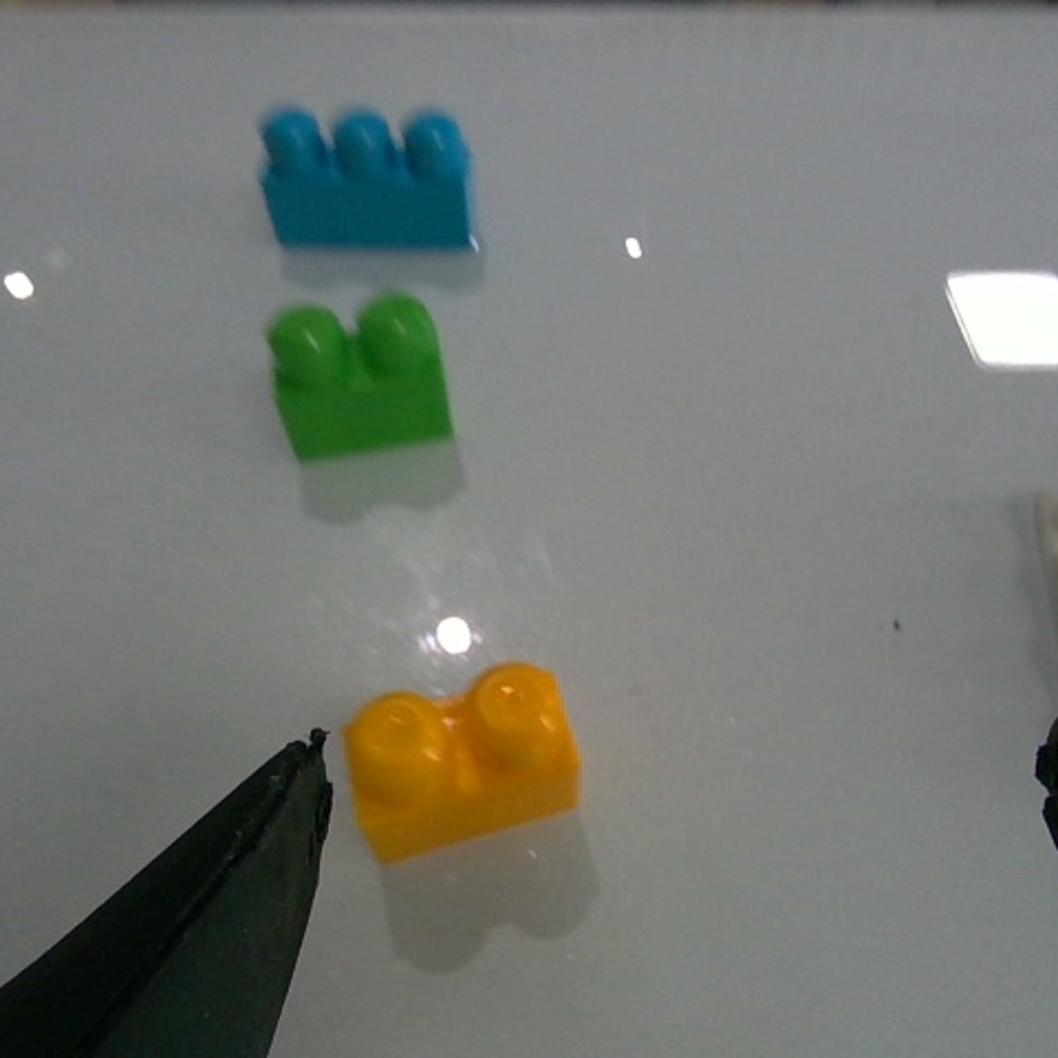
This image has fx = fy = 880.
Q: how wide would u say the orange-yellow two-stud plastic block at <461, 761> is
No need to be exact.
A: 6 cm
